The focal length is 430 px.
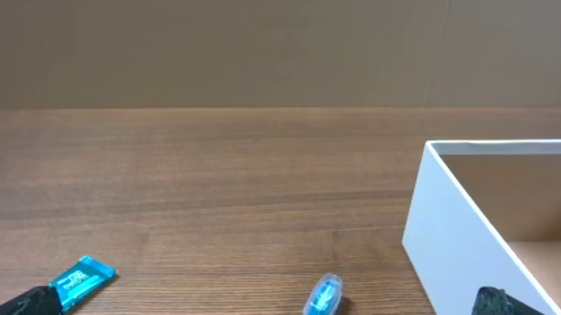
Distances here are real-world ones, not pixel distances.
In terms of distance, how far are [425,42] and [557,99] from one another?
24.2cm

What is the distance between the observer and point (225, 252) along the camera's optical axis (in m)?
0.36

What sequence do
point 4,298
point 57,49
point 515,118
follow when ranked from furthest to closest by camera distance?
point 515,118 → point 57,49 → point 4,298

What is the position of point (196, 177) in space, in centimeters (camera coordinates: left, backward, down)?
(9.0, -45.3, 2.2)

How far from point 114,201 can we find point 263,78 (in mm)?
278

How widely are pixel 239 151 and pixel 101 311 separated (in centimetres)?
24.9

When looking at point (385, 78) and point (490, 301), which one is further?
point (385, 78)

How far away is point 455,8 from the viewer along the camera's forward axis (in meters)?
0.57

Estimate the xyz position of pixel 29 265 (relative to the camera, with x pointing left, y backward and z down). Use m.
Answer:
(0.201, -0.334, 0.087)

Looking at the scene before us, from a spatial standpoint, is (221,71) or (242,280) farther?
(221,71)

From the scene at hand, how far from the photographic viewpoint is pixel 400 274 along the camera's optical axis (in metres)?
0.34

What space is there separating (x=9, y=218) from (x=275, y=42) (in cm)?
37.3

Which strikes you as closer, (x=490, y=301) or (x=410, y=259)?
(x=490, y=301)

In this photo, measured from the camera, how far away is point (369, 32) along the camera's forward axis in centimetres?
57.5

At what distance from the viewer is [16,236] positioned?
36.2 cm

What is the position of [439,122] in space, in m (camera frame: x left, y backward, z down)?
(-0.220, -0.596, -0.048)

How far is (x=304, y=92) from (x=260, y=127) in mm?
97

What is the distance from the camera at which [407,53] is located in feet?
1.95

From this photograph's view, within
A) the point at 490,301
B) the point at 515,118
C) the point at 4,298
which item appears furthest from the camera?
the point at 515,118

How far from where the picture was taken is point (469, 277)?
0.26 meters

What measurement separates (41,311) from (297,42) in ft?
1.73

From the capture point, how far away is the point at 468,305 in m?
0.26

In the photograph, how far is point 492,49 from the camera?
1.975ft
